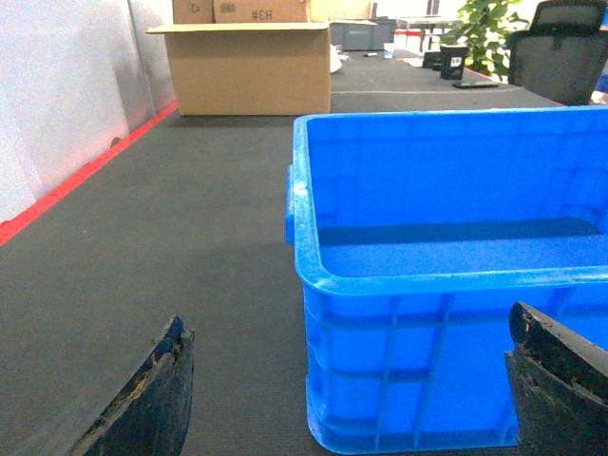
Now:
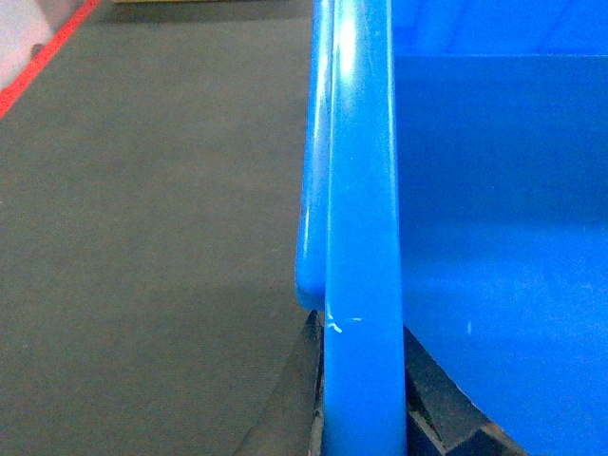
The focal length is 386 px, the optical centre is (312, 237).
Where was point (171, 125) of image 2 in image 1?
[235, 187]
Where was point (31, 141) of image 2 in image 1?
[111, 196]
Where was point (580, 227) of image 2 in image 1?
out of view
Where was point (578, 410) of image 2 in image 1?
out of view
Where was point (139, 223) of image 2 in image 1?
[214, 249]
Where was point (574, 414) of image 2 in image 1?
out of view
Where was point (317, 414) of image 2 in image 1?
on the gripper
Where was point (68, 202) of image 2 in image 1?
[147, 235]
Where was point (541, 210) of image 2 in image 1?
out of view
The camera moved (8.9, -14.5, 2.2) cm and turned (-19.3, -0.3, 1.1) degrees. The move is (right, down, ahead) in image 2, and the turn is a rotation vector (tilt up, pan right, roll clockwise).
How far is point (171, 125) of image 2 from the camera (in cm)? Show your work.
Same point in image 1: (235, 187)
Lens distortion: small
Corrected for the turn = (235, 187) rotated by (19.3, 0.3, -1.1) degrees = (226, 45)
Disparity in y = 45 - 125 = -80 px
Pixels from centre = 45 - 237 = -192 px
Depth = (focal length · move down - pixels from centre · move ahead) / disparity = (386 · (-14.5) - (-192) · 2.2) / (-80) = (-5597 - (-422.4)) / (-80) = -5174.6 / (-80) = 64.7 cm
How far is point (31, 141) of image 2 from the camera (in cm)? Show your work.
Same point in image 1: (111, 196)
Lens distortion: small
Corrected for the turn = (111, 196) rotated by (19.3, 0.3, -1.1) degrees = (92, 59)
Disparity in y = 59 - 141 = -82 px
Pixels from centre = 59 - 237 = -178 px
Depth = (focal length · move down - pixels from centre · move ahead) / disparity = (386 · (-14.5) - (-178) · 2.2) / (-82) = (-5597 - (-391.6)) / (-82) = -5205.4 / (-82) = 63.5 cm
